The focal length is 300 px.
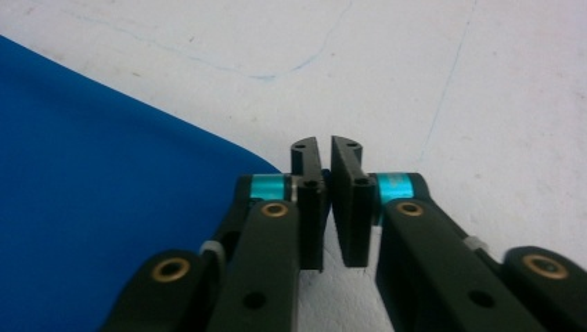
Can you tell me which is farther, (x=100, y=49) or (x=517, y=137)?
(x=100, y=49)

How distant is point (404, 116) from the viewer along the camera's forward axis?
14.8 cm

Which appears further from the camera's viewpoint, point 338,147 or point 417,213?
point 338,147

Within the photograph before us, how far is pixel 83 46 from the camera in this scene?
7.30 inches

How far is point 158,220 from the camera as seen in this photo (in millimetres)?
121

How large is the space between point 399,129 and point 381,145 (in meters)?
0.01

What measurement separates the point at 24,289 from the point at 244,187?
3.82 inches

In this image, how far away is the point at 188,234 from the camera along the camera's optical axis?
0.344ft

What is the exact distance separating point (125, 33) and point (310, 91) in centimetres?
12.8

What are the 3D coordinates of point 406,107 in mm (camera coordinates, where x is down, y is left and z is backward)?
(-29, -57, -151)

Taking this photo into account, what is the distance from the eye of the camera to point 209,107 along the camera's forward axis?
0.16 metres

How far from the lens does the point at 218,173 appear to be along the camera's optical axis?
0.416ft

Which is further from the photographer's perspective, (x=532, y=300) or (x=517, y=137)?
(x=517, y=137)

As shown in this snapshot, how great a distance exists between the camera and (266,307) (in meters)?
0.05

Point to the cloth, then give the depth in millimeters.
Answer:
[104,208], 124 millimeters

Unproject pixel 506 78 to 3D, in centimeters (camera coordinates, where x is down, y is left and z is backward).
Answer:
(-4.6, -11.2, -15.8)

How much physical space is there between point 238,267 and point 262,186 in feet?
0.12

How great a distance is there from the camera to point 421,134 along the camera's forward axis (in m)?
0.14
